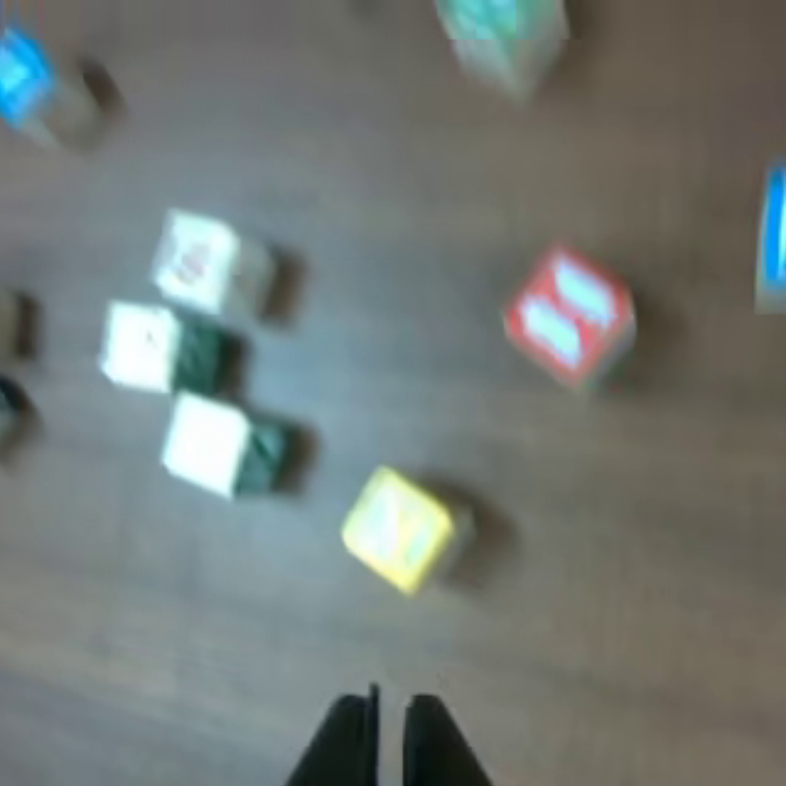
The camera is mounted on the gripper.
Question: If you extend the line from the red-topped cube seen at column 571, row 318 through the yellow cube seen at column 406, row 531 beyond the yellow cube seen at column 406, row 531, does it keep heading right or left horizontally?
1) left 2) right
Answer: 1)

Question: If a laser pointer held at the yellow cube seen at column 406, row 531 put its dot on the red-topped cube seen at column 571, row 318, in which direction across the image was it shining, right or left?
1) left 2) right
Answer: 2)

